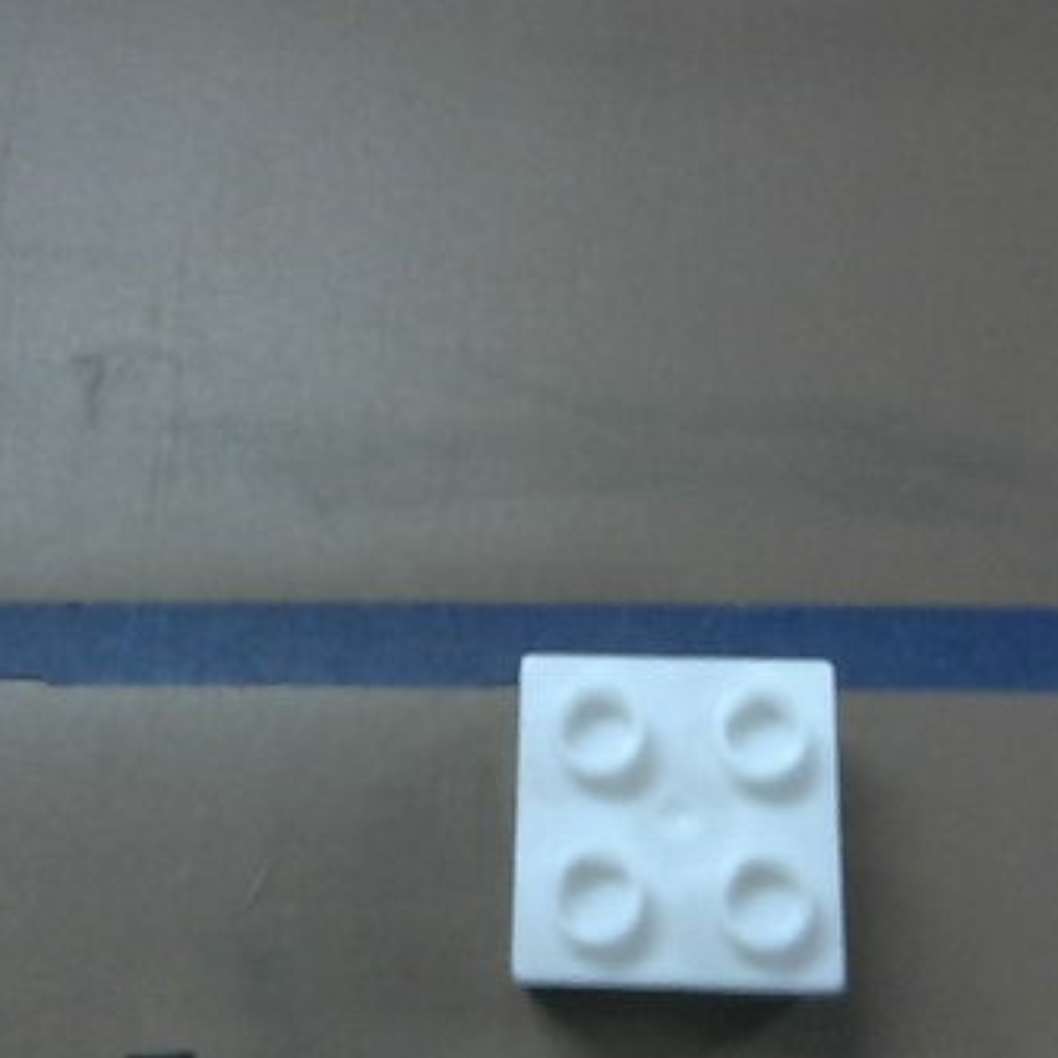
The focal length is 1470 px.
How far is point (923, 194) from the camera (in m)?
0.19
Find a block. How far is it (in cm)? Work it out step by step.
Location: (680, 863)
Edges: (677, 987), (686, 662)
Size in the image = sqrt((686 - 677)^2 + (987 - 662)^2) = 325 px
True size ≈ 3.2 cm
Depth = focal length * true size / size in the image = 1470 * 3.2 / 325 = 14.5 cm
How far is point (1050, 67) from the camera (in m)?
0.19
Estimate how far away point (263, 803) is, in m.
0.17
